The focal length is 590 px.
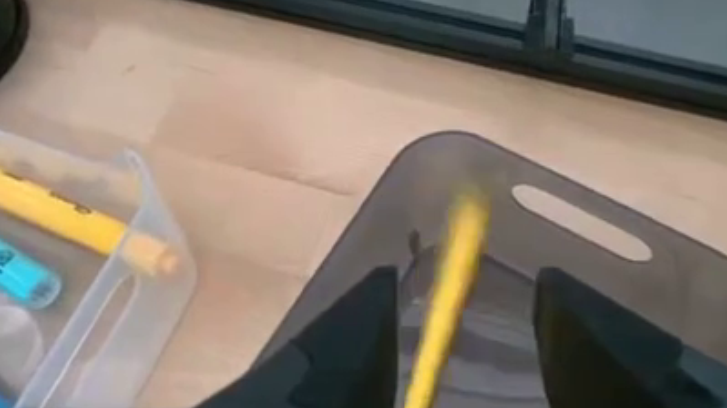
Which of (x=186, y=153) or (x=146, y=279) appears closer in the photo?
(x=146, y=279)

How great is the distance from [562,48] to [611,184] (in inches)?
3.49

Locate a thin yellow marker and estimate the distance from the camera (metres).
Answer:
(441, 328), 0.282 metres

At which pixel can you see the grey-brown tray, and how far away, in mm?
[693, 285], 223 mm

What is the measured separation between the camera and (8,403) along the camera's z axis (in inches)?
11.04

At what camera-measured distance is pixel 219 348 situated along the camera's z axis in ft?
0.97

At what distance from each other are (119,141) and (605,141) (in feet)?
0.94

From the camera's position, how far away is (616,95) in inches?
13.61

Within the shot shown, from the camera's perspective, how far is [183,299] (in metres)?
0.30

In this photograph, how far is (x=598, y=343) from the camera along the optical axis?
7.6 centimetres

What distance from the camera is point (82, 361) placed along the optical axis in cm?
27.9

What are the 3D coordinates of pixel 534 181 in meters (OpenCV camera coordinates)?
(0.073, -0.010, 0.245)

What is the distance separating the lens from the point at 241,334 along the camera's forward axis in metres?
0.30

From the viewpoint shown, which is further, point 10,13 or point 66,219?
point 10,13

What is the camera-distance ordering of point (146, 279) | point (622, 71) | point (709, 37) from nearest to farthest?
point (146, 279) < point (622, 71) < point (709, 37)

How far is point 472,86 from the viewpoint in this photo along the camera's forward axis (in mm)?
356

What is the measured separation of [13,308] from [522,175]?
26.1cm

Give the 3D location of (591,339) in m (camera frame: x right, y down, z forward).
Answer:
(0.031, 0.019, 0.079)

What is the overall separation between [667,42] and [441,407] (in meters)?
1.38
